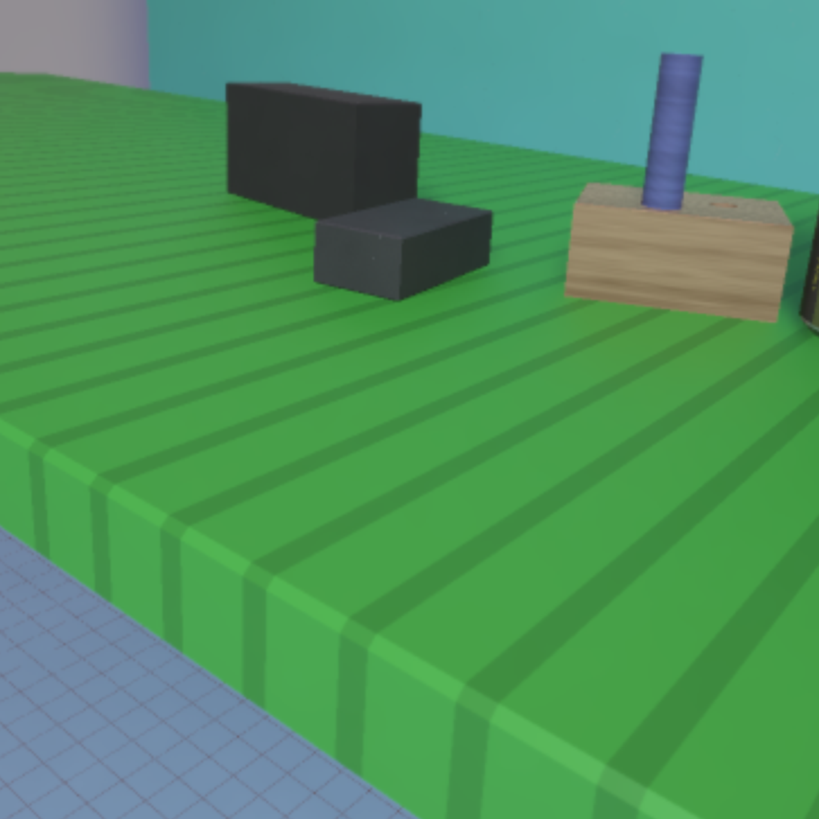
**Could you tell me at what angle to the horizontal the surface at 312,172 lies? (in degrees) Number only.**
90

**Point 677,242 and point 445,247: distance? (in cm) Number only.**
9

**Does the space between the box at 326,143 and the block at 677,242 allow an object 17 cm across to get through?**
No

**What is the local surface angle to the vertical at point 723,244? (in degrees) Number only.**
0

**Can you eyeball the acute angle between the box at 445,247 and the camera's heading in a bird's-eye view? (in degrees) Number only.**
30

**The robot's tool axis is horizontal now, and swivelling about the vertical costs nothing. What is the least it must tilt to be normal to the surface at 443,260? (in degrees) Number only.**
0

